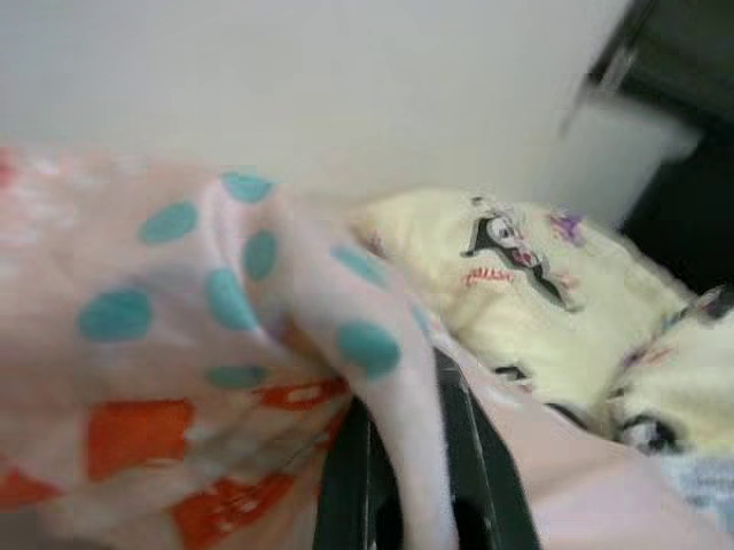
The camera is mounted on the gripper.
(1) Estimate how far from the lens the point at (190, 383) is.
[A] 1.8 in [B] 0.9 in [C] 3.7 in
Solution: [C] 3.7 in
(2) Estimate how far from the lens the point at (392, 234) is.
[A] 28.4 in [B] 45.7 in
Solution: [A] 28.4 in
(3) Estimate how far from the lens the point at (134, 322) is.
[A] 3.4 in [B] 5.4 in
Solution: [A] 3.4 in
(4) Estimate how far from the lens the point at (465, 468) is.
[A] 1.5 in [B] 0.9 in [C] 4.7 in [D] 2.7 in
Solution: [D] 2.7 in
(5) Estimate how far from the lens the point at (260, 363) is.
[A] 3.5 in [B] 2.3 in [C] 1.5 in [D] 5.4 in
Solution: [A] 3.5 in
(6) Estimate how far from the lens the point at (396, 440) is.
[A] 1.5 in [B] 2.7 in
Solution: [B] 2.7 in
